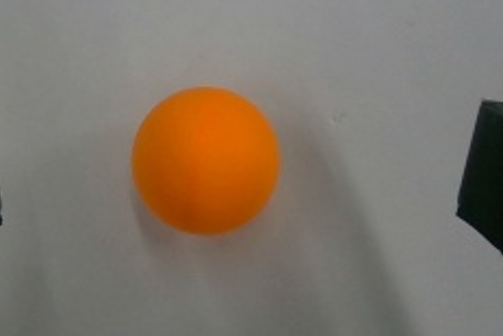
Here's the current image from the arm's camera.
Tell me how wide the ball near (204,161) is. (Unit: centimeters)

~3.8 centimeters.

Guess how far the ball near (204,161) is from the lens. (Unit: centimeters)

~11.5 centimeters.

